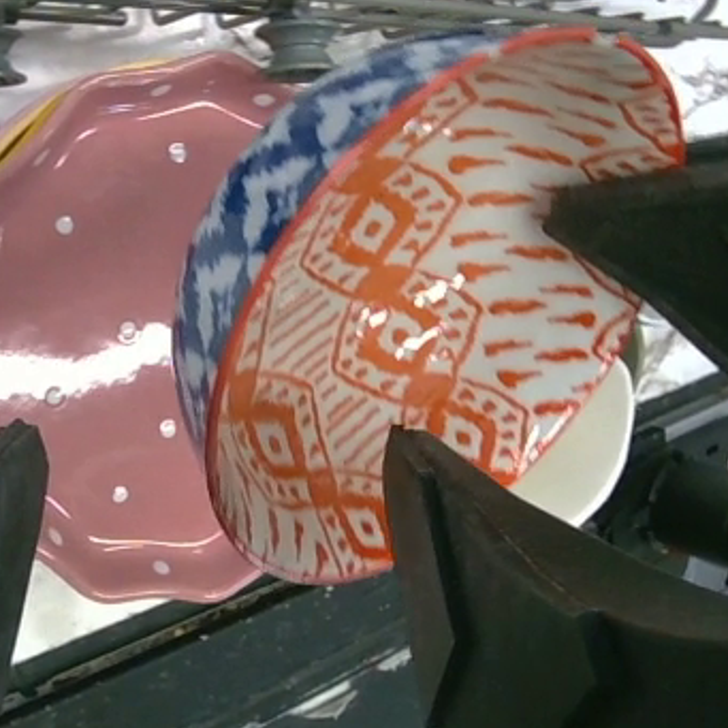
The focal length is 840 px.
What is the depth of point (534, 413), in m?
0.201
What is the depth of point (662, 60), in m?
0.507
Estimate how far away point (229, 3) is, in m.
0.262
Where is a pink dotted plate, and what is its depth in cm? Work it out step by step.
Location: (56, 325)
Endpoints: (86, 594), (121, 72)
Apparent span = sqrt((121 - 86)^2 + (594 - 72)^2) = 523 px
Physical span: about 17.4 cm
Depth = focal length * physical span / apparent span = 840 * 17.4 / 523 = 27.9 cm
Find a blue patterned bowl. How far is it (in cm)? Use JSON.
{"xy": [331, 116], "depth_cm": 12.3}
